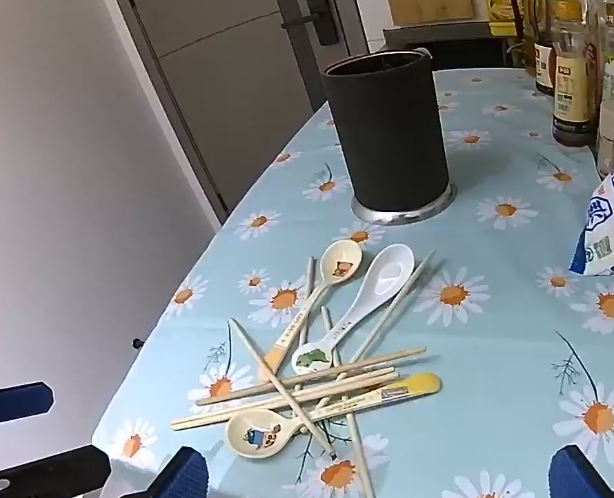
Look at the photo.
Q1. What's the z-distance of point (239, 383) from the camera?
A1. 335 mm.

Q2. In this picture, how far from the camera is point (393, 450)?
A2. 244 mm.

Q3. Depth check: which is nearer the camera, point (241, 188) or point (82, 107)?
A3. Point (82, 107).

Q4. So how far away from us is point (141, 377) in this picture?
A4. 382 mm.

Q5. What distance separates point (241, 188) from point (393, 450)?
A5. 1782 mm.

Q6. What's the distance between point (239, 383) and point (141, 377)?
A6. 119 mm.

